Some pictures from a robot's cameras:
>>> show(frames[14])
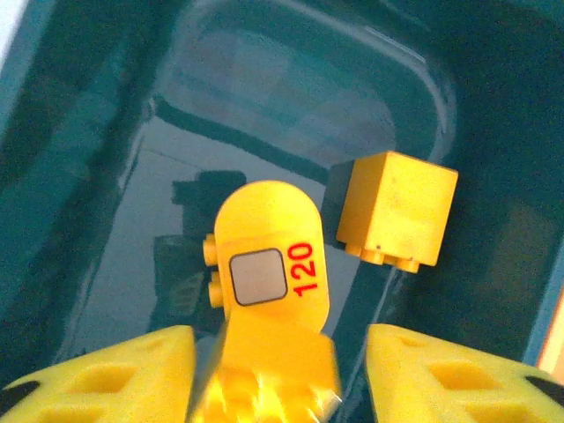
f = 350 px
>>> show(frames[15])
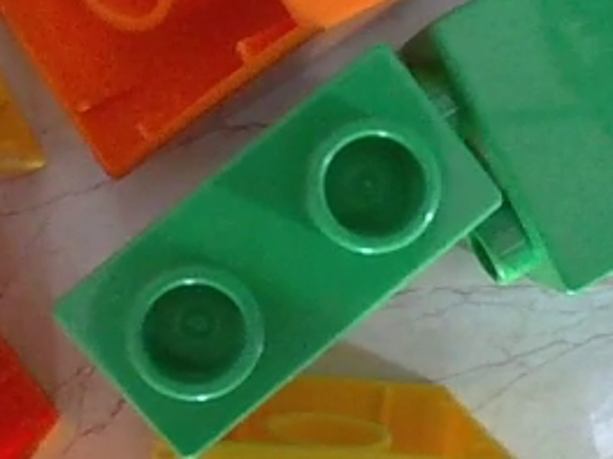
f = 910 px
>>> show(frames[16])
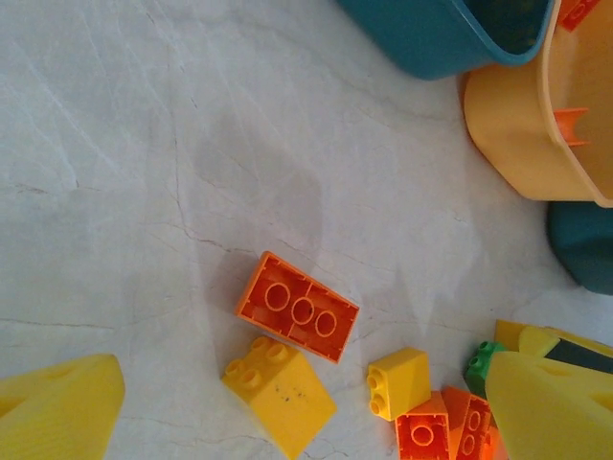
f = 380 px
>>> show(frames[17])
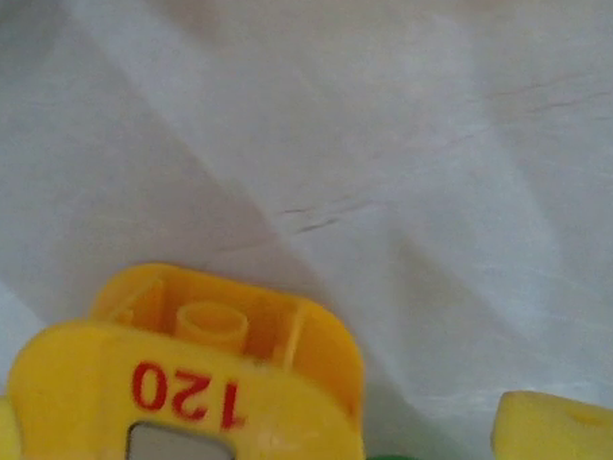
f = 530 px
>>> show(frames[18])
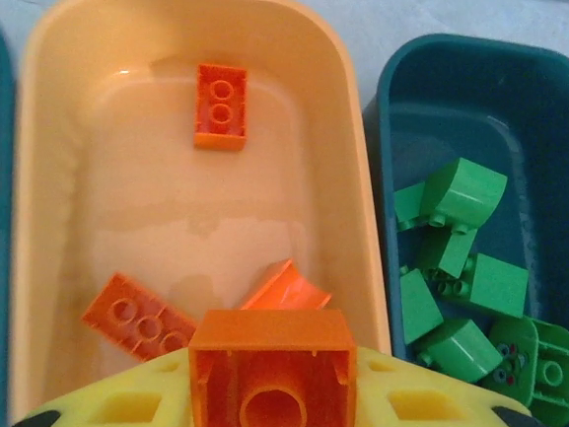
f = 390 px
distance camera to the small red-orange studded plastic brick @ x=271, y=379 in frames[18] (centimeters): 7.9
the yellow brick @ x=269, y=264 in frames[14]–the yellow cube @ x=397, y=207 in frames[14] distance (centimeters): 5.3
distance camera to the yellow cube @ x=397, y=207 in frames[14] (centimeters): 13.1
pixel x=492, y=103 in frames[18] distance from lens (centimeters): 28.8
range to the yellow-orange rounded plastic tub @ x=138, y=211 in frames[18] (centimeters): 22.8
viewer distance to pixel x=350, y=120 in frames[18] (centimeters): 20.8
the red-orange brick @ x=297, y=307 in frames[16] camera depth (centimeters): 18.4
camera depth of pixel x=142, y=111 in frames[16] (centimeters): 16.1
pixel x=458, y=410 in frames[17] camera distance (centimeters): 12.9
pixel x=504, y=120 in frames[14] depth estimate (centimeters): 14.0
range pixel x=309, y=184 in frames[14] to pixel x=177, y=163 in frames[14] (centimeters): 5.8
